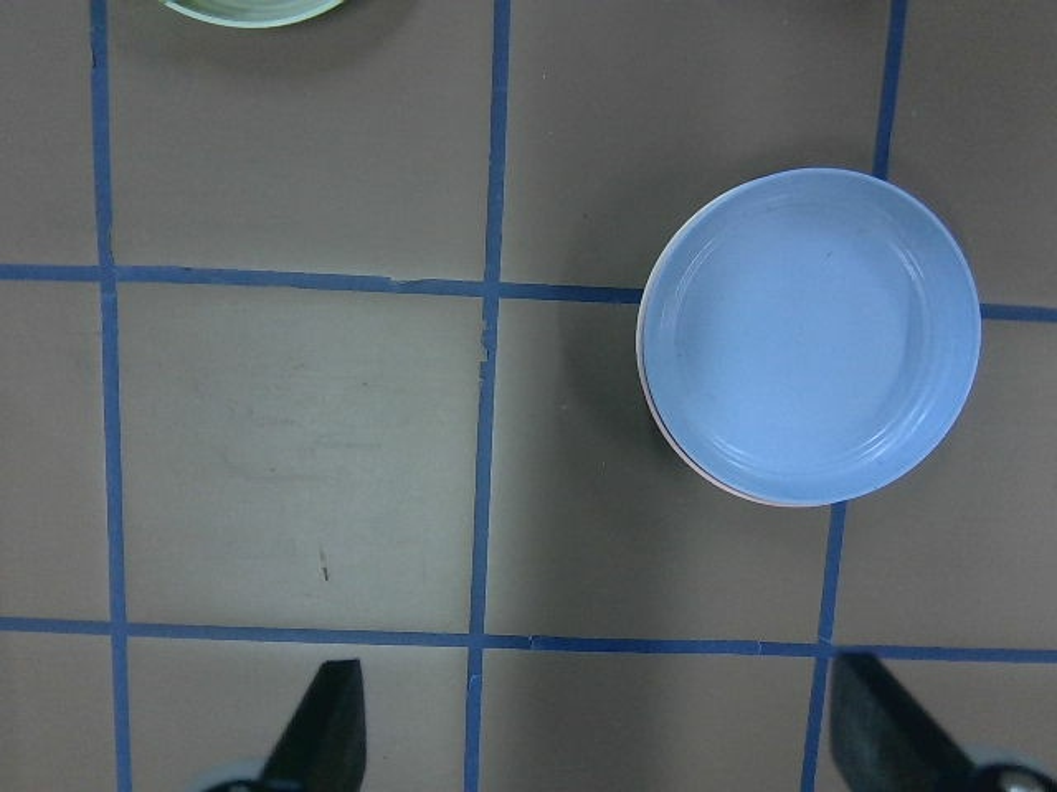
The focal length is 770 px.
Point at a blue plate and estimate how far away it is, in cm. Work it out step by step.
Pixel: (810, 314)
Edge pixels: (638, 336), (978, 336)
Apparent span = 978 - 638 = 340 px
Real span ~ 21.6 cm
Distance from the camera = focal length * real span / apparent span = 770 * 21.6 / 340 = 48.9 cm
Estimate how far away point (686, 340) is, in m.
0.504
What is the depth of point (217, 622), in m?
0.543
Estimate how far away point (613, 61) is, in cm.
47.7
